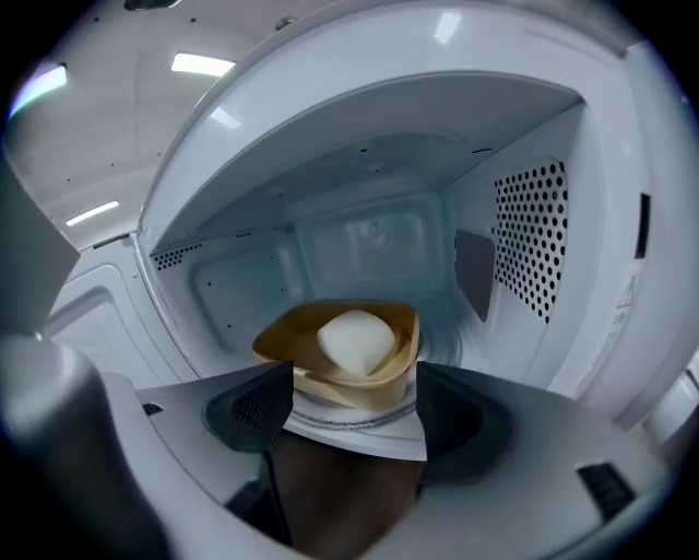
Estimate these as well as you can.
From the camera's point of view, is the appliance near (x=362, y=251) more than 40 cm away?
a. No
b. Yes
a
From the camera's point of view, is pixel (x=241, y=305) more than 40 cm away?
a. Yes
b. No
b
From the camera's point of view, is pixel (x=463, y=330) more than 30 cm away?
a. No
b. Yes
a
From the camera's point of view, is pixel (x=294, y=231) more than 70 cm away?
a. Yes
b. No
b
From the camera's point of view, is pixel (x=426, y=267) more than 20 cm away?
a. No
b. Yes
b
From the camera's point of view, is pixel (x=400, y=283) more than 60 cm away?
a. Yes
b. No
b
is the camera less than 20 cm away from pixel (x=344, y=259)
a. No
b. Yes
a
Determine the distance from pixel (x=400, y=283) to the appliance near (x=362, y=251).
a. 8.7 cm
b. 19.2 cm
a
